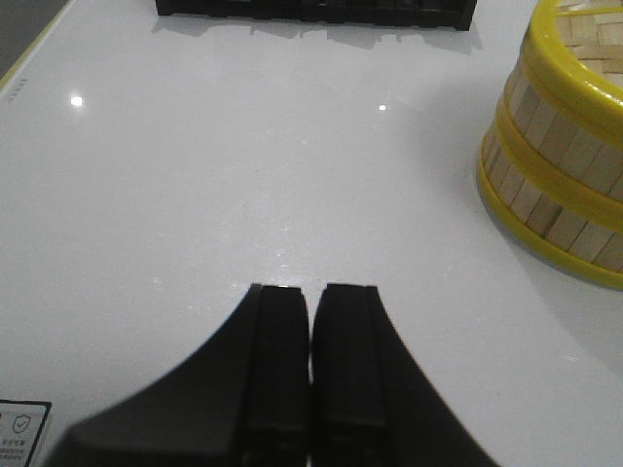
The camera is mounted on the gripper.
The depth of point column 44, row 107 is 49.3 cm.
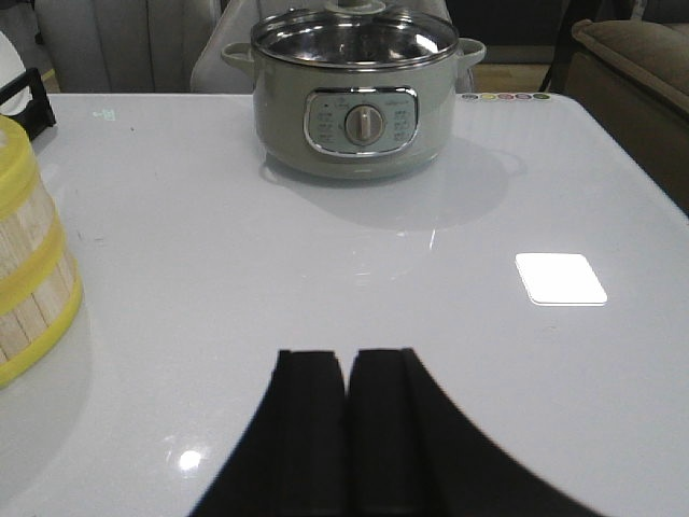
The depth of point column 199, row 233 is 54.1 cm.
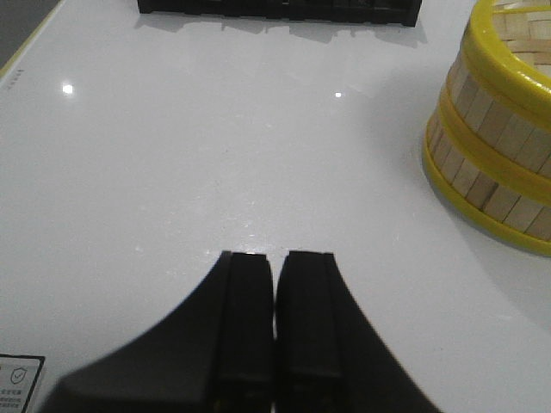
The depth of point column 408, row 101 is 50.4 cm.
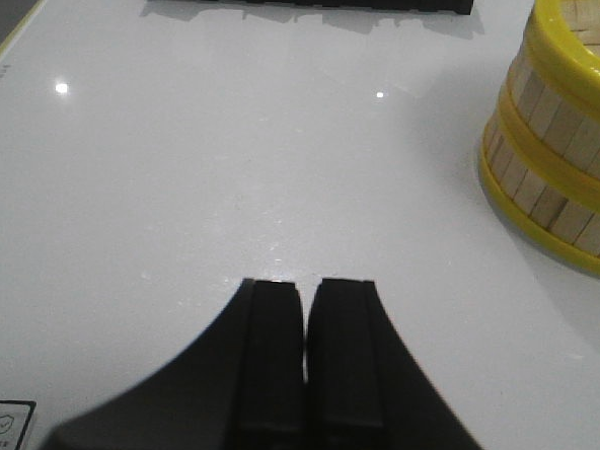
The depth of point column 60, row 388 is 30.9 cm.
